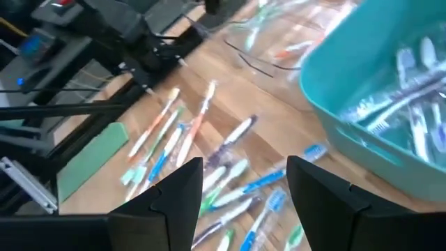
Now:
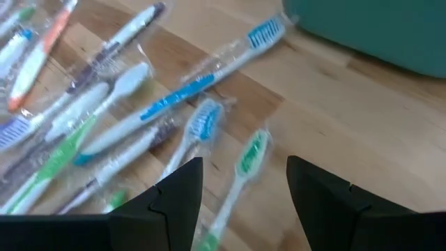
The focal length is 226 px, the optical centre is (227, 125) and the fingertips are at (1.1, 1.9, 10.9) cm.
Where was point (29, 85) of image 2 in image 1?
[184, 159]
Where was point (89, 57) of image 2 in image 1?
[214, 147]
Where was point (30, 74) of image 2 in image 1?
[184, 153]
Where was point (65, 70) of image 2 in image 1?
[202, 152]
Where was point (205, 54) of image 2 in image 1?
[281, 156]
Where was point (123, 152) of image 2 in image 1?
[233, 209]
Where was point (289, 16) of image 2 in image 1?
[330, 143]
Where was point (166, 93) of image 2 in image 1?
[257, 178]
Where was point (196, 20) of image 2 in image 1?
[276, 130]
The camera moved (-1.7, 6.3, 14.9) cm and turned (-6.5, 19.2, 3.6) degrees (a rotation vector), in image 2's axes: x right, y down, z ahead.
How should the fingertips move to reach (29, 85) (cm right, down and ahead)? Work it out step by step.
Same point in image 1: (184, 159)
Lens distortion: small
Corrected for the turn = (184, 159) rotated by (6.5, -19.2, -3.6) degrees = (100, 141)
Disparity in x = 100 - 29 = 71 px
Pixels from centre = 100 - 227 = -127 px
Depth = (focal length * move right - pixels from centre * move ahead) / disparity = (226 * (-1.7) - (-127) * 14.9) / 71 = (-384.2 - (-1892.3)) / 71 = 1508.1 / 71 = 21.2 cm
Right of the camera: about -18.9 cm
Down from the camera: about -3.8 cm
From the fingertips = (right, down, depth) - fingertips = (-18.9, -3.8, 21.2) - (1.1, 1.9, 10.9) = (-20.0, -5.7, 10.3) cm
Between the fingers? no
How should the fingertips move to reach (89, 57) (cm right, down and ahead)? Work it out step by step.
Same point in image 1: (214, 147)
Lens distortion: small
Corrected for the turn = (214, 147) rotated by (6.5, -19.2, -3.6) degrees = (134, 125)
Disparity in y = 125 - 57 = 68 px
Pixels from centre = 125 - 125 = 0 px
Depth = (focal length * move down - pixels from centre * move ahead) / disparity = (226 * 6.3 - 0 * 14.9) / 68 = (1423.8 - 0) / 68 = 1423.8 / 68 = 20.9 cm
Right of the camera = (x - centre x) * depth / focal length = (89 - 227) * 20.9 / 226 = -12.8 cm
Down from the camera = (y - centre y) * depth / focal length = (57 - 125) * 20.9 / 226 = -6.3 cm
From the fingertips = (right, down, depth) - fingertips = (-12.8, -6.3, 20.9) - (1.1, 1.9, 10.9) = (-13.9, -8.2, 10.0) cm
Between the fingers? no
